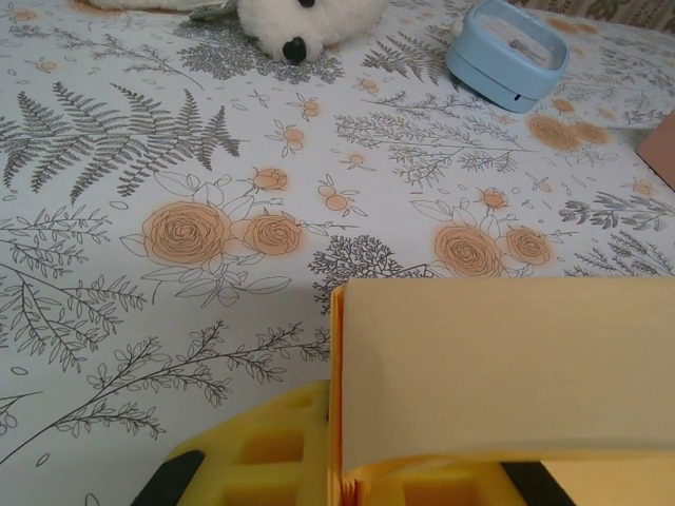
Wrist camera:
Tell me which of the spot at pixel [147, 229] and the spot at pixel [581, 77] is more distant from the lens.
Of the pair the spot at pixel [147, 229] and the spot at pixel [581, 77], the one farther out is the spot at pixel [581, 77].
Please tell me whether the spot at pixel [608, 390] or the spot at pixel [384, 172] is farther from the camera.
Of the spot at pixel [608, 390] and the spot at pixel [384, 172], the more remote from the camera is the spot at pixel [384, 172].
camera to the spot at pixel [93, 350] distance pls
As far as I can tell, the spot at pixel [93, 350] is 15.4 cm from the camera.
Need to know the nearer one: the spot at pixel [559, 25] or the spot at pixel [68, 253].
In the comparison between the spot at pixel [559, 25] and the spot at pixel [68, 253], the closer to the camera is the spot at pixel [68, 253].
Quick check: how far is the spot at pixel [384, 172] from the spot at pixel [559, 25]?
The spot at pixel [384, 172] and the spot at pixel [559, 25] sit about 41.2 cm from each other.
